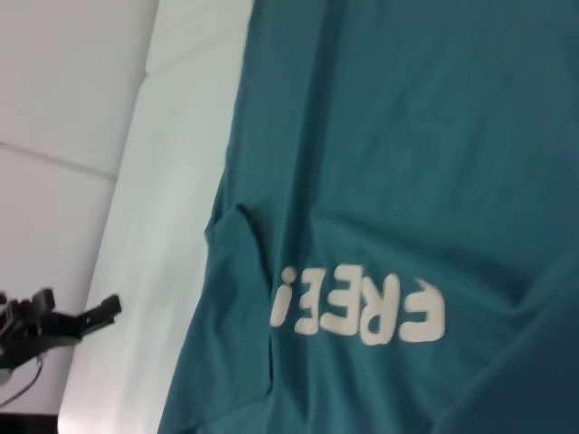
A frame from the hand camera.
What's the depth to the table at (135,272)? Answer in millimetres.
772 millimetres.

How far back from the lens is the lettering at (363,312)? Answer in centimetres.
39.8 centimetres.

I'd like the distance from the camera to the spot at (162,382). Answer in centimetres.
62.9 centimetres.

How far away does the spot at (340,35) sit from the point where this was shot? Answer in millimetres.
509 millimetres.

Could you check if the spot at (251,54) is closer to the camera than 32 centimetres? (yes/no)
No.

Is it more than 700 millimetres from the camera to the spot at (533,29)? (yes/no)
No.

